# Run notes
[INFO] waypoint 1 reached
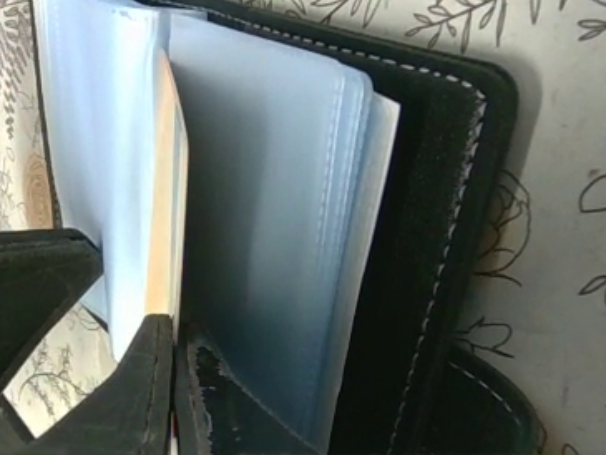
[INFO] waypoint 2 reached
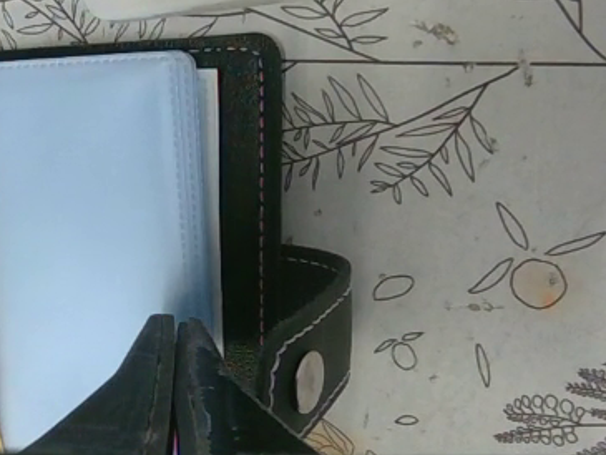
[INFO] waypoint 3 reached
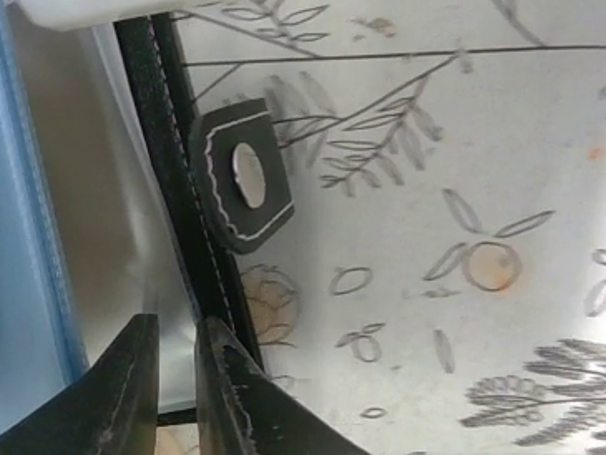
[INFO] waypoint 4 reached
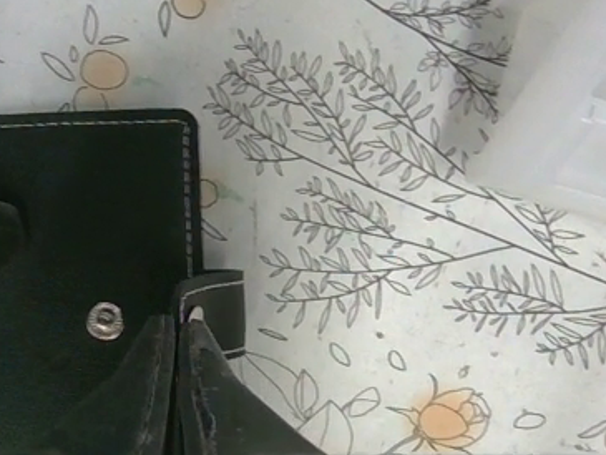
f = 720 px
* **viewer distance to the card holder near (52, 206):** 16.6 cm
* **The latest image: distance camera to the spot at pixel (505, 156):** 16.7 cm
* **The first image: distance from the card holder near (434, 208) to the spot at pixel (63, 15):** 12.2 cm
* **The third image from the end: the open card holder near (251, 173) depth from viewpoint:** 14.1 cm
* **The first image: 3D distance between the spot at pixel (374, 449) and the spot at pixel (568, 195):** 5.1 cm
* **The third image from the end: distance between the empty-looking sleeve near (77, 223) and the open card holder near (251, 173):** 4.2 cm
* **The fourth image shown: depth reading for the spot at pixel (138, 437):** 8.2 cm
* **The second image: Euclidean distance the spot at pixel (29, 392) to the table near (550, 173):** 12.4 cm
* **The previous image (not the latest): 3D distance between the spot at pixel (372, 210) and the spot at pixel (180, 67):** 4.6 cm
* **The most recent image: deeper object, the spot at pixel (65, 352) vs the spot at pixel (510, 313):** the spot at pixel (510, 313)
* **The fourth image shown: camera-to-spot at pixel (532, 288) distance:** 20.6 cm
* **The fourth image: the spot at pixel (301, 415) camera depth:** 19.6 cm
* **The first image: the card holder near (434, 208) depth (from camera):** 10.6 cm
